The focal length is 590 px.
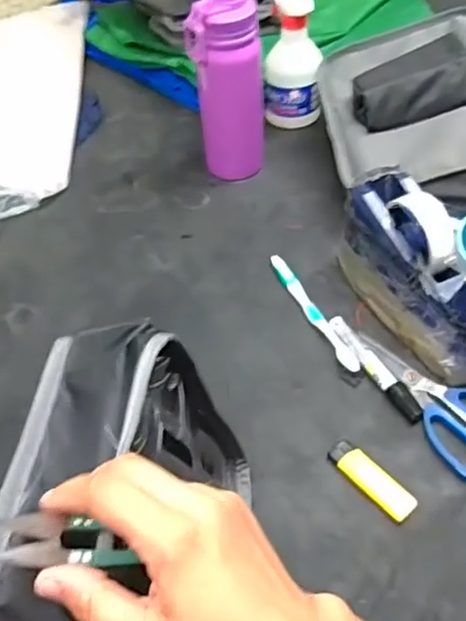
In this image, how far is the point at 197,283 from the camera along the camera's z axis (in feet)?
2.223

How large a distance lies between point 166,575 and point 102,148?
0.722 m

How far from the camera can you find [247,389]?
58.0 centimetres

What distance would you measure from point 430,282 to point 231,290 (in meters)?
0.221

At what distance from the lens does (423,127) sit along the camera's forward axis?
0.709 m

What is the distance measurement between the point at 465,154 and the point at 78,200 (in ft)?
1.600

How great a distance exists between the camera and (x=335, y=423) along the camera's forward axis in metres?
0.555

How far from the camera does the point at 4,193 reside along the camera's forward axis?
0.775 meters

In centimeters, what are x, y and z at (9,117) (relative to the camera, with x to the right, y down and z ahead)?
(-33.4, -28.8, 88.0)

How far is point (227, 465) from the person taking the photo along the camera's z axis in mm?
499

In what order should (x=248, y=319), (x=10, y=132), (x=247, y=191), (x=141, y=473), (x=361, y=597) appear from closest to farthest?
(x=141, y=473), (x=361, y=597), (x=248, y=319), (x=247, y=191), (x=10, y=132)

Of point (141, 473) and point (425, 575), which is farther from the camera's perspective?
point (425, 575)

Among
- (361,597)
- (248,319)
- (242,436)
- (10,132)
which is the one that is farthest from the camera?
(10,132)

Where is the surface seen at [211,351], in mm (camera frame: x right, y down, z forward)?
(-22, 42, 613)

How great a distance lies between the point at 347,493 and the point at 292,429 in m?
0.076

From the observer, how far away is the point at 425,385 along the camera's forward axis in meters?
0.565

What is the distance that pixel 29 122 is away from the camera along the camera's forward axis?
87.9 cm

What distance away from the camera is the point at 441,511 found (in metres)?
0.491

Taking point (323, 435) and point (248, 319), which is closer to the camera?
point (323, 435)

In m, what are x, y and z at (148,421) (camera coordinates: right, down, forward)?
(-0.050, 0.065, 0.345)

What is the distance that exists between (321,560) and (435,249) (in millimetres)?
291

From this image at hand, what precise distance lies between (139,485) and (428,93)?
611 mm
